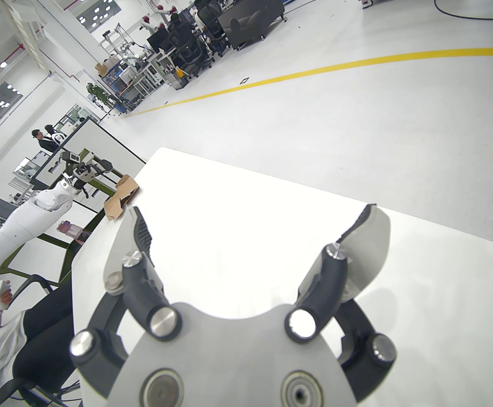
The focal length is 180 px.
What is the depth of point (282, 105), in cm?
163.5
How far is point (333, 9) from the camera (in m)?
2.270
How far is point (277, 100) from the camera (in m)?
1.723
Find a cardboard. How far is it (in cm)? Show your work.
Location: (127, 187)
Opposite edges: (107, 217), (132, 178)
Size in the image = √((132 - 107)² + (217 - 178)²) = 46 px
True size ≈ 16.8 cm
Depth = focal length × true size / size in the image = 180 × 16.8 / 46 = 65.7 cm
